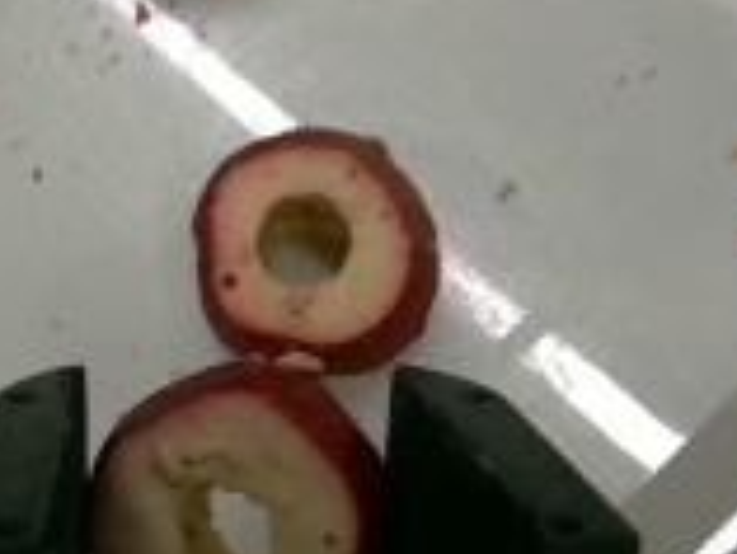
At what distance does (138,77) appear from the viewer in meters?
0.148

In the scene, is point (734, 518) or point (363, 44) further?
point (363, 44)

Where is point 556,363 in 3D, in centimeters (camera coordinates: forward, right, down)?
(13.6, 2.3, 1.1)

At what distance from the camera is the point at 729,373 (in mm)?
135

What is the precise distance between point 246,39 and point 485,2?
32 millimetres

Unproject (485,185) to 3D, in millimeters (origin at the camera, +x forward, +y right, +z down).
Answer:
(142, 14, -12)

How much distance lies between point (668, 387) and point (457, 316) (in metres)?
0.027

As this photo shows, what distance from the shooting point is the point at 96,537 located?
0.083m

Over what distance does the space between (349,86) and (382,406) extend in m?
0.044

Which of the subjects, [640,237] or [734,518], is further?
[640,237]

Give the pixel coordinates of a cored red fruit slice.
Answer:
(237,542)

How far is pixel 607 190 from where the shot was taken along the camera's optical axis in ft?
0.461

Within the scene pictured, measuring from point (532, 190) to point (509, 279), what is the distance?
0.012 m

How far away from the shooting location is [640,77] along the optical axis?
143 mm

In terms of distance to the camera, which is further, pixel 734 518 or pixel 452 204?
pixel 452 204

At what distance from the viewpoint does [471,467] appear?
8.1cm

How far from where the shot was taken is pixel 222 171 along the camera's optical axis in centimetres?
12.4

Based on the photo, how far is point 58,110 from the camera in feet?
0.484
